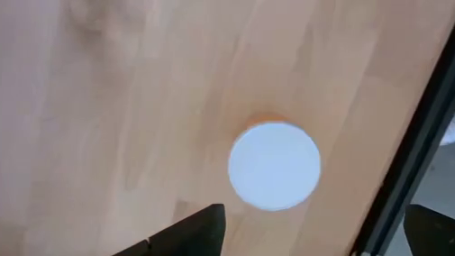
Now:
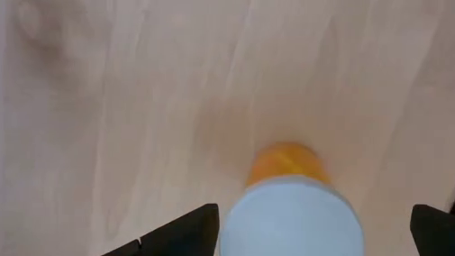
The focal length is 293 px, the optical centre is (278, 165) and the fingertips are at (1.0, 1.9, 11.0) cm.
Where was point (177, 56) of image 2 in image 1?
[194, 46]
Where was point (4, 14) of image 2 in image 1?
[59, 6]
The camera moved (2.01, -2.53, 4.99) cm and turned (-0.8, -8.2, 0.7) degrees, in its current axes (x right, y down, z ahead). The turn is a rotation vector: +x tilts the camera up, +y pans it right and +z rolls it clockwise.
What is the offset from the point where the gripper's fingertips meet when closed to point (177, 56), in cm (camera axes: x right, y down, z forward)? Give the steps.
Same point in image 1: (194, 46)
Lens distortion: small
With the camera's turn undone = (194, 46) rotated by (0.8, 8.2, -0.7) degrees = (236, 46)
Shift in x = 236 − 177 = 59 px
Pixels from centre = 236 − 278 = -42 px
Depth = (focal length × move right − pixels from centre × move ahead) ÷ shift = (293 × 2.01 − (-42) × 4.99) ÷ 59 = (588.93 − (-209.58)) ÷ 59 = 798.51 ÷ 59 = 13.5 cm
Right of the camera = (x − centre x) × depth ÷ focal length = (177 − 278) × 13.5 ÷ 293 = -4.7 cm
Down from the camera = (y − centre y) × depth ÷ focal length = (56 − 165) × 13.5 ÷ 293 = -5.0 cm
Offset = (right, down, depth) − fingertips = (-4.7, -5.0, 13.5) − (1.0, 1.9, 11.0) = (-5.7, -6.9, 2.5) cm
If I closed now, would that point be between the fingertips? no
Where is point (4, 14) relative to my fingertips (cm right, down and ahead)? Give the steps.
Same point in image 1: (59, 6)
Lens distortion: small
With the camera's turn undone = (59, 6) rotated by (0.8, 8.2, -0.7) degrees = (115, 17)
Shift in x = 115 − 4 = 111 px
Pixels from centre = 115 − 278 = -163 px
Depth = (focal length × move right − pixels from centre × move ahead) ÷ shift = (293 × 2.01 − (-163) × 4.99) ÷ 111 = (588.93 − (-813.37)) ÷ 111 = 1402.3 ÷ 111 = 12.6 cm
Right of the camera = (x − centre x) × depth ÷ focal length = (4 − 278) × 12.6 ÷ 293 = -11.8 cm
Down from the camera = (y − centre y) × depth ÷ focal length = (14 − 165) × 12.6 ÷ 293 = -6.5 cm
Offset = (right, down, depth) − fingertips = (-11.8, -6.5, 12.6) − (1.0, 1.9, 11.0) = (-12.8, -8.4, 1.6) cm
If I closed now, would that point be between the fingertips? no
